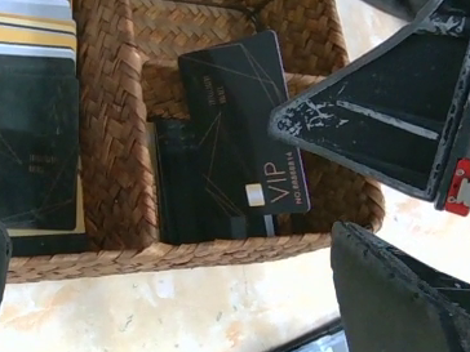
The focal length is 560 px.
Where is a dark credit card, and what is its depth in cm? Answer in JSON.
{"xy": [233, 74], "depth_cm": 29.1}
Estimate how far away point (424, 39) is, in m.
0.202
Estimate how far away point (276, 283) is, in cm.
37.3
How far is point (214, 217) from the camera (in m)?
0.310
